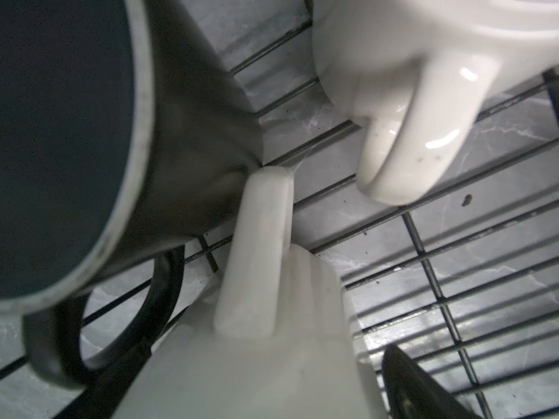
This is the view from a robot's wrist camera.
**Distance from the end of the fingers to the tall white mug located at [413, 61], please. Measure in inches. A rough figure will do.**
4 inches

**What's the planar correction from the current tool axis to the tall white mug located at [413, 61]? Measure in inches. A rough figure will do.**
right: 1 inch, up: 4 inches

